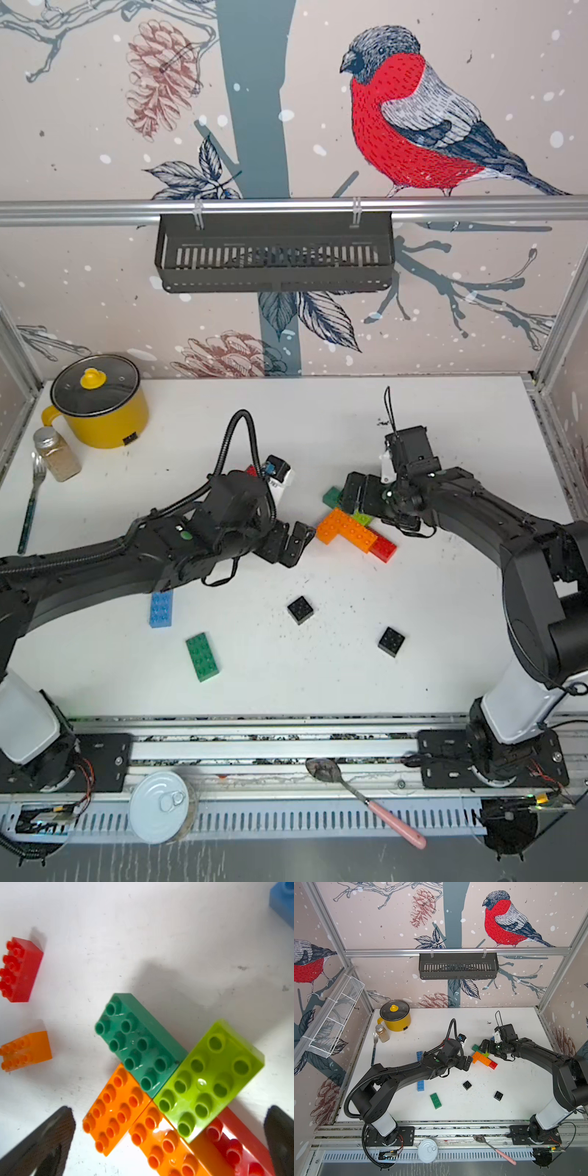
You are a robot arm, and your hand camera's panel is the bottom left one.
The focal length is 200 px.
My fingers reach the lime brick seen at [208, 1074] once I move 2.1 cm to the right, 0.8 cm up and 1.8 cm forward.
